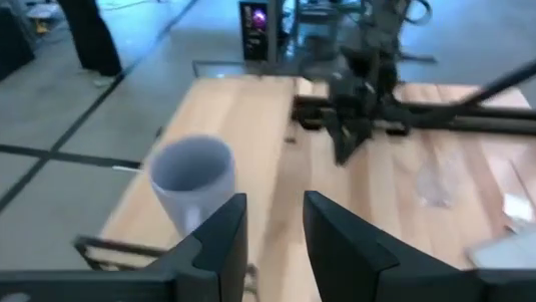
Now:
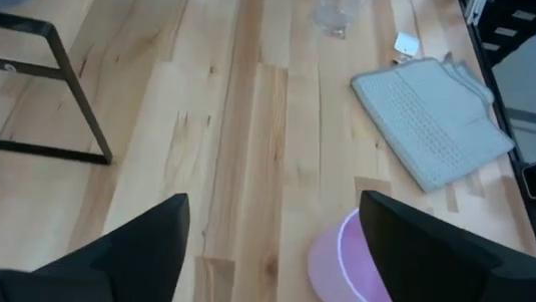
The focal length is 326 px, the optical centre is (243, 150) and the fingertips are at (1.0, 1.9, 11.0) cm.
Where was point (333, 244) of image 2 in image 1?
out of view
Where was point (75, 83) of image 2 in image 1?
[257, 291]
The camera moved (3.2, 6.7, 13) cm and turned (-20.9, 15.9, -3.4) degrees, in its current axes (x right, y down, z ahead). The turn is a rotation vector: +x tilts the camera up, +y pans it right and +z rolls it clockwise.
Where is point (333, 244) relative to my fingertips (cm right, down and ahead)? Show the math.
Same point in image 1: out of view, so can't triangulate
Depth by eye ≈ 26.5 cm
Right of the camera = (x - centre x) · depth / focal length = (333 - 243) · 26.5 / 326 = 7.3 cm
Down from the camera = (y - centre y) · depth / focal length = (244 - 150) · 26.5 / 326 = 7.6 cm
Offset = (right, down, depth) - fingertips = (7.3, 7.6, 26.5) - (1.0, 1.9, 11.0) = (6.3, 5.7, 15.5) cm
Between the fingers? no
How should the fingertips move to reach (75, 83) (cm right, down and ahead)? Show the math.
Same point in image 1: (257, 291)
Lens distortion: small
Without the rotation = (257, 291) rotated by (20.9, -15.9, 3.4) degrees = (162, 164)
Disparity in x = 162 - 75 = 87 px
Pixels from centre = 162 - 243 = -81 px
Depth = (focal length · move right - pixels from centre · move ahead) / disparity = (326 · 3.2 - (-81) · 13) / 87 = (1043.2 - (-1053)) / 87 = 2096.2 / 87 = 24.1 cm
Right of the camera = (x - centre x) · depth / focal length = (75 - 243) · 24.1 / 326 = -12.4 cm
Down from the camera = (y - centre y) · depth / focal length = (83 - 150) · 24.1 / 326 = -5.0 cm
Offset = (right, down, depth) - fingertips = (-12.4, -5.0, 24.1) - (1.0, 1.9, 11.0) = (-13.4, -6.9, 13.1) cm
Between the fingers? no
